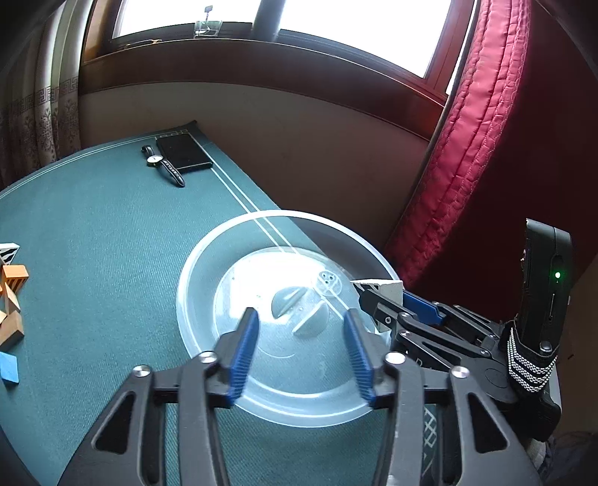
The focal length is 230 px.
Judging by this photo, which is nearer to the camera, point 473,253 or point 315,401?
point 315,401

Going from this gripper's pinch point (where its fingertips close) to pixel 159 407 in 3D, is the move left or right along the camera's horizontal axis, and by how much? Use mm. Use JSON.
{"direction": "left", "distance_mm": 50}

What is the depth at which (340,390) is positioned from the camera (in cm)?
17.5

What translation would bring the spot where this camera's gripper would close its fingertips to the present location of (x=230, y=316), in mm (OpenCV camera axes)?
(-62, 24, 69)

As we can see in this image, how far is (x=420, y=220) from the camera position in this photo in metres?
0.46

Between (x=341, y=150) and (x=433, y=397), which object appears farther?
(x=341, y=150)

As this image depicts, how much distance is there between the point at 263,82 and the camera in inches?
15.98

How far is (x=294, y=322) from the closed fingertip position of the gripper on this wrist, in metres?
0.09

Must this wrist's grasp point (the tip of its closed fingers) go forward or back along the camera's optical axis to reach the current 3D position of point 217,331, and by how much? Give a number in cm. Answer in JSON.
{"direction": "forward", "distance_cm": 5.4}

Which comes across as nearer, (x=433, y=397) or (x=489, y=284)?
(x=433, y=397)

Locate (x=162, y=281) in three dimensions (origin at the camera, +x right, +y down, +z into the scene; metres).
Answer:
(-0.137, 0.028, 0.200)

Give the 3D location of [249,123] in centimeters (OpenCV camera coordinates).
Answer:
(-11.7, -31.1, 47.8)

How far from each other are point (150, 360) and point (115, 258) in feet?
0.41

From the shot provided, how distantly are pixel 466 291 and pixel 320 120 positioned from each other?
0.53 m

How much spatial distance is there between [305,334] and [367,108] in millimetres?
505

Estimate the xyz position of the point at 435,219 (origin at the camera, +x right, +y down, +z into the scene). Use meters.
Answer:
(0.279, -0.068, 0.407)

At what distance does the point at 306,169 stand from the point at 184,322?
505 mm

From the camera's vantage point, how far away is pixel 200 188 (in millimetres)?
313

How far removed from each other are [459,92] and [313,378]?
1.867ft

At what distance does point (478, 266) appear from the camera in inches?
15.08

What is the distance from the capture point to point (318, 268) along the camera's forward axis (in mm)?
270

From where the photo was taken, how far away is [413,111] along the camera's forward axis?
1.429 ft

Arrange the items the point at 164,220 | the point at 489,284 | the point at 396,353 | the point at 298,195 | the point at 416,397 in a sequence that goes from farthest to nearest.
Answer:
the point at 298,195 > the point at 489,284 > the point at 164,220 > the point at 396,353 > the point at 416,397

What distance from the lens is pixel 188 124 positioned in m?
0.46

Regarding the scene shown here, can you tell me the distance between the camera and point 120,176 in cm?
28.5

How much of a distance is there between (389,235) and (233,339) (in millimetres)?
563

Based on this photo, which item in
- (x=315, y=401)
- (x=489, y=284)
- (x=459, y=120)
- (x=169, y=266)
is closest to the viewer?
(x=315, y=401)
